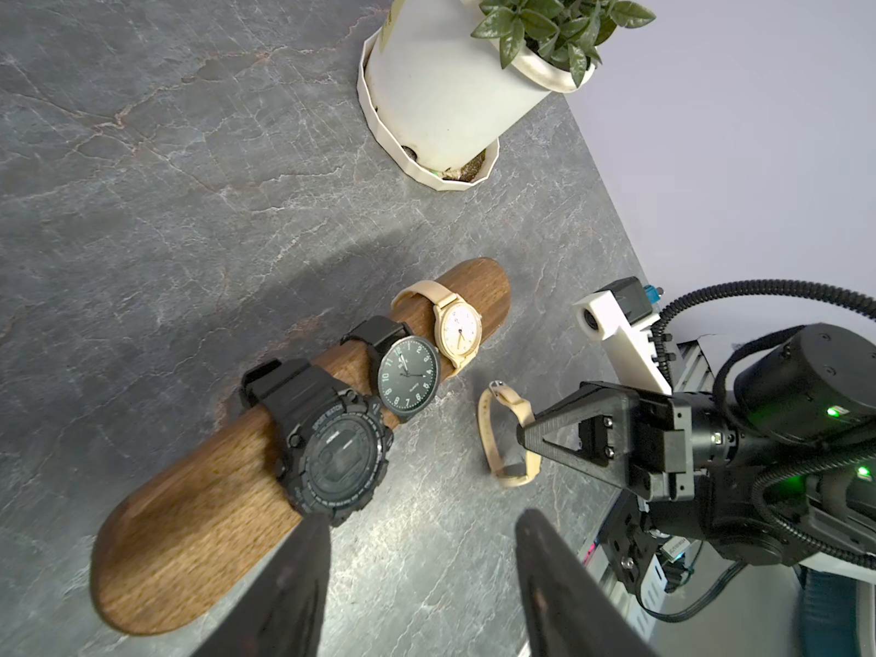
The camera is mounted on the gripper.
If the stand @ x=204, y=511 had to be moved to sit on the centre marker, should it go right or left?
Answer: right
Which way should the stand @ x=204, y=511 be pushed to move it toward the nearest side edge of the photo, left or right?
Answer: left
